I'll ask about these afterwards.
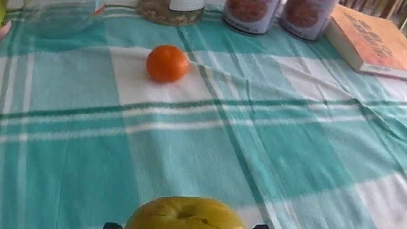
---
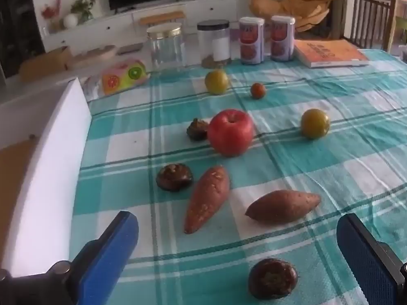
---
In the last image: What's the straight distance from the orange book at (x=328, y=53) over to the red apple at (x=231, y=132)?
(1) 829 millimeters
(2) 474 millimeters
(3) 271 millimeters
(2)

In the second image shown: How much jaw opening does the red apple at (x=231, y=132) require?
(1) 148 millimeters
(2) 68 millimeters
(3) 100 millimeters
(2)

